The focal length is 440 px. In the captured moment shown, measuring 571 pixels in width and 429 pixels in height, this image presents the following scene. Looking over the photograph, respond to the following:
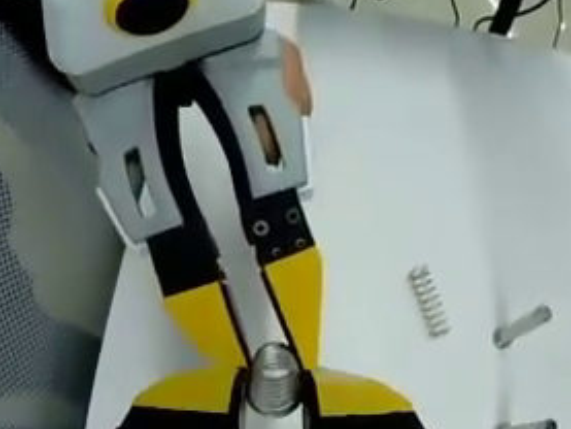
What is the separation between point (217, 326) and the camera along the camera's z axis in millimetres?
147

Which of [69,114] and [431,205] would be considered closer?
[69,114]

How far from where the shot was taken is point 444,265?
0.314m

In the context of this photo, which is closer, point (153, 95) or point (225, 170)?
point (153, 95)

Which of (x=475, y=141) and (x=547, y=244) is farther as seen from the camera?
(x=475, y=141)

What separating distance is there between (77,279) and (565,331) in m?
0.375

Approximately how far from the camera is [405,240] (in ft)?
1.062

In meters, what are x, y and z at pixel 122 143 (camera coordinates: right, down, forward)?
(-0.060, -0.026, 0.152)

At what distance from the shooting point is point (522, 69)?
0.448 meters

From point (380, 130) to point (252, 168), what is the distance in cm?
25.0

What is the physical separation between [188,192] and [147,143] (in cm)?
2.4

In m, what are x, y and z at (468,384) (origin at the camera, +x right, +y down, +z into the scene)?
(0.127, 0.119, 0.268)

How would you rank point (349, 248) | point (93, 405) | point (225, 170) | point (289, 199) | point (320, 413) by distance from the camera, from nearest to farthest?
1. point (320, 413)
2. point (289, 199)
3. point (93, 405)
4. point (349, 248)
5. point (225, 170)

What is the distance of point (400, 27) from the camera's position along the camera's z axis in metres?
0.464

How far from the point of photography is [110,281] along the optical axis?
12.62 inches

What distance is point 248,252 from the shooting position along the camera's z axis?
0.311m

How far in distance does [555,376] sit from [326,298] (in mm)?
191

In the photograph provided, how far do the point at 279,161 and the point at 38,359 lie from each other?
0.703 feet

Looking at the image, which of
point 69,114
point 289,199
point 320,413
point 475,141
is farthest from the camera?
point 475,141

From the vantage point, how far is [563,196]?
356 millimetres

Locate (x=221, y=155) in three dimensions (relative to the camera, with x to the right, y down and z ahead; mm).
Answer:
(-52, -48, 354)

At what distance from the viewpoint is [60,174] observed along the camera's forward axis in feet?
0.884

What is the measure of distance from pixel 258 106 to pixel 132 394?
0.205 metres
